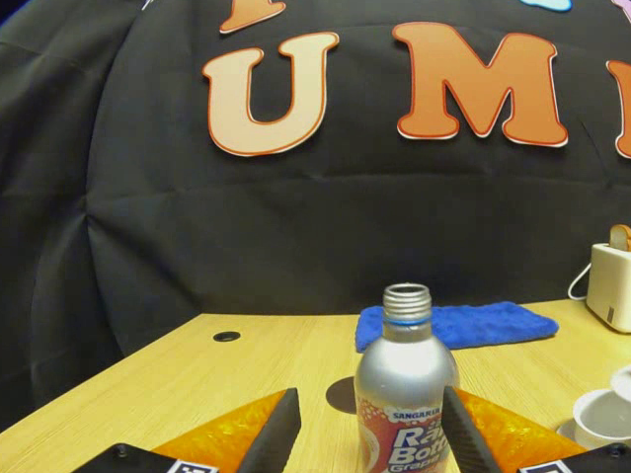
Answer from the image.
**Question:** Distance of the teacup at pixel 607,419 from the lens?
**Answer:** approx. 13.0 centimetres

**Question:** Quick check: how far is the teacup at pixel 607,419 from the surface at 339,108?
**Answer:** approx. 63.6 centimetres

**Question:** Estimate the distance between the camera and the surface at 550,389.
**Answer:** approx. 24.3 centimetres

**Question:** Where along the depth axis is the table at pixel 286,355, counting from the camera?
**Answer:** approx. 44.3 centimetres

